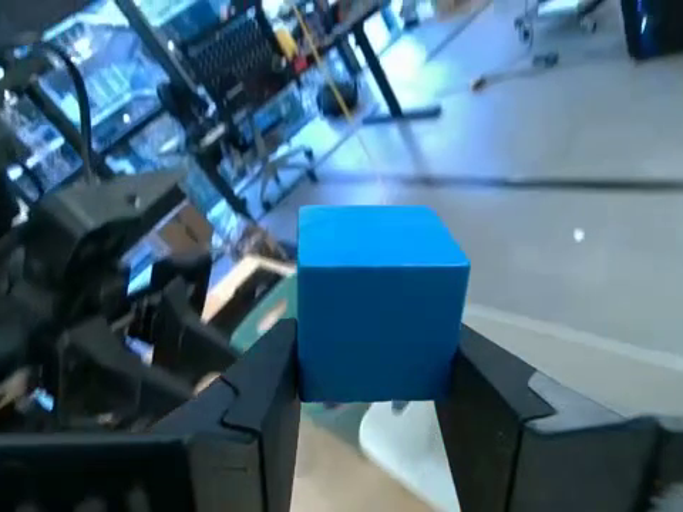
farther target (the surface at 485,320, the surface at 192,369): surface at 485,320
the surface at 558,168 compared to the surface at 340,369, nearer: surface at 340,369
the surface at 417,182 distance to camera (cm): 266.0
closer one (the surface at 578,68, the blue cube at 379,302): blue cube at 379,302
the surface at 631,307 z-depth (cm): 140.8
